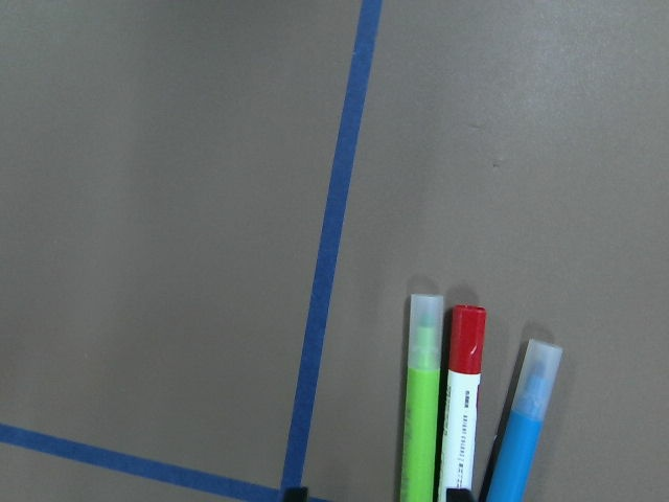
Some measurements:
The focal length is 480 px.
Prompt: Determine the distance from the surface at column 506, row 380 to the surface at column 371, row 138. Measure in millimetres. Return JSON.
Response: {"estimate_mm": 137}

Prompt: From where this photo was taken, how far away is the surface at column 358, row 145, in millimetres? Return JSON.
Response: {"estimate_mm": 243}

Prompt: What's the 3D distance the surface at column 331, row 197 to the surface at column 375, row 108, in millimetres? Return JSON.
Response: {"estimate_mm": 50}

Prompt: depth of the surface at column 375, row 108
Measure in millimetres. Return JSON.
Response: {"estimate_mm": 242}

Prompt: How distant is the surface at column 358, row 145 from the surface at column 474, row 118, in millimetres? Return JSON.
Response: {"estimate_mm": 58}

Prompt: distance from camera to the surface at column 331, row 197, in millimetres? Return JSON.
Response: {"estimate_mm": 244}

